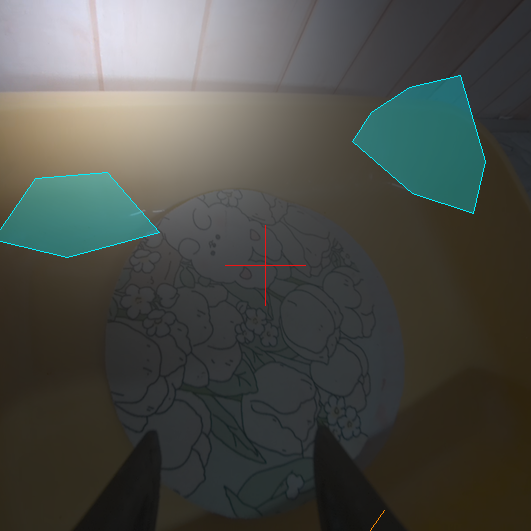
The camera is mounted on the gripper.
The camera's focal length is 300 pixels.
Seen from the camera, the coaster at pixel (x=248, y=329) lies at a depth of 182 millimetres.
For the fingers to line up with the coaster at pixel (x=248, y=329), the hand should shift 6 millimetres right.
